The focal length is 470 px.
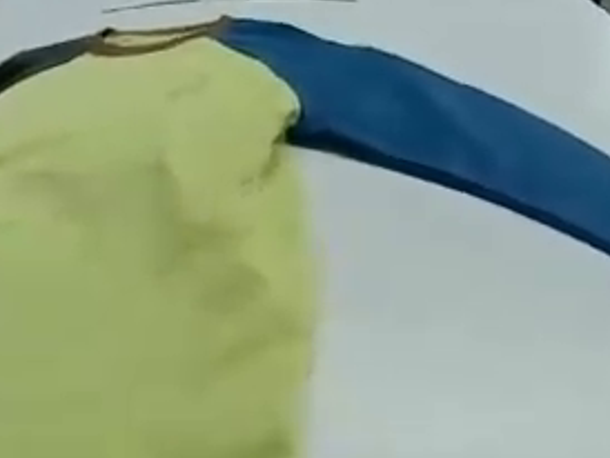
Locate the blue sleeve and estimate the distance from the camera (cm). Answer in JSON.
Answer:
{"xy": [504, 163], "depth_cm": 25.1}

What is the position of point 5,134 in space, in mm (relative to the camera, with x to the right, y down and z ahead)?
(-202, -81, 281)

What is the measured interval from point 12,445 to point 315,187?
17.2cm

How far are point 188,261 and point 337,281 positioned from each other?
60 mm

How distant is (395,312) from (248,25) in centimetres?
31.7

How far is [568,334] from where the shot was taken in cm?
17.0

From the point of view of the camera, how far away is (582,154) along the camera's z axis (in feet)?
0.888

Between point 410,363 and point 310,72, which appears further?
point 310,72

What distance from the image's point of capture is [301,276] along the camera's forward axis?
0.184 metres

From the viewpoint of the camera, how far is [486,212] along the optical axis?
221mm

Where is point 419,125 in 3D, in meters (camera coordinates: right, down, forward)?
(0.068, -0.064, 0.270)

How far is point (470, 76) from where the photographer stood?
343 millimetres

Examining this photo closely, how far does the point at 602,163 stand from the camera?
0.266 m

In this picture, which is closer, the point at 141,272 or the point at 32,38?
the point at 141,272

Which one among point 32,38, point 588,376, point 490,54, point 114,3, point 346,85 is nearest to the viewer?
point 588,376

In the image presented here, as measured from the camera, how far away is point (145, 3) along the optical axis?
51.7 centimetres

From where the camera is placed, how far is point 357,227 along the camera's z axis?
8.21 inches

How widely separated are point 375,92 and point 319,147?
0.247 ft
